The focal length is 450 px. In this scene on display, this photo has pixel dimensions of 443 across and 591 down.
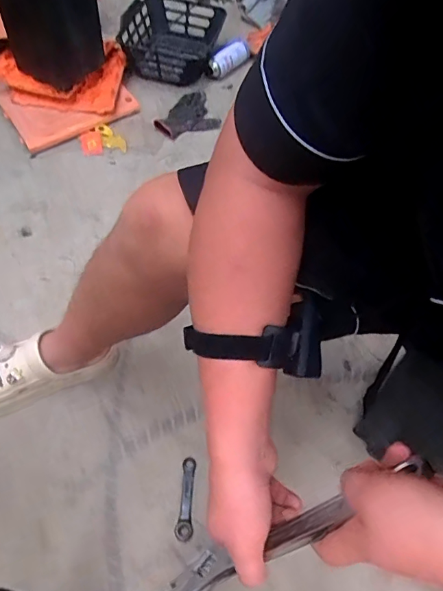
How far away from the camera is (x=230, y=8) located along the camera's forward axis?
153.9 centimetres

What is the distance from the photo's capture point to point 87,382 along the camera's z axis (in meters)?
0.825

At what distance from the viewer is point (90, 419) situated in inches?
31.39

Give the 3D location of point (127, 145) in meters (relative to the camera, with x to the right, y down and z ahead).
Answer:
(-0.248, -0.395, 1.179)

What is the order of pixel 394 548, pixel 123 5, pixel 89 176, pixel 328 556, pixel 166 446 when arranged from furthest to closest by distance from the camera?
pixel 123 5 → pixel 89 176 → pixel 166 446 → pixel 328 556 → pixel 394 548

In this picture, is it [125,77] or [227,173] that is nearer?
[227,173]

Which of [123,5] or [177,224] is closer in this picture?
[177,224]

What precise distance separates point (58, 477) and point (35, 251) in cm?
47.6

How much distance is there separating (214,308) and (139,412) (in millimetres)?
508

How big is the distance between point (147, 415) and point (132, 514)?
0.523 ft

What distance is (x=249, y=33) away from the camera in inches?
55.68

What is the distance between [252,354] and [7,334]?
68.6 cm

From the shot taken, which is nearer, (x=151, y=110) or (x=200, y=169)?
(x=200, y=169)

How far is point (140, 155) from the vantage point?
1.166 m

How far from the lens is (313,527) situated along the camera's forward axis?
1.179ft

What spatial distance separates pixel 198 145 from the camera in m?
1.194

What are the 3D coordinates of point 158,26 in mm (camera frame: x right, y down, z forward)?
(-201, -853, 1417)

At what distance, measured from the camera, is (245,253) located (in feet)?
1.134

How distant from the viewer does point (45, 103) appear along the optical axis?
1177mm

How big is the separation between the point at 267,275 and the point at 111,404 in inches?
21.94

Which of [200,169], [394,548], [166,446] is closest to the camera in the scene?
[394,548]

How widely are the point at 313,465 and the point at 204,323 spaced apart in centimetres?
54.2

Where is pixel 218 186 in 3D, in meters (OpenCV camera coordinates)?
(-0.002, -0.085, 0.346)
